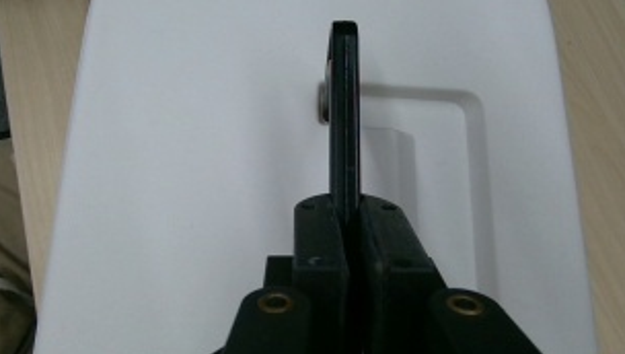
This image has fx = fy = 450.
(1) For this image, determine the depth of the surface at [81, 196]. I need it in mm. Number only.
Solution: 126
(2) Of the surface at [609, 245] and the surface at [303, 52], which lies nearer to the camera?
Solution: surface at [303, 52]
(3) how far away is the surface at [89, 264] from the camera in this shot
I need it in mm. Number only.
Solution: 127
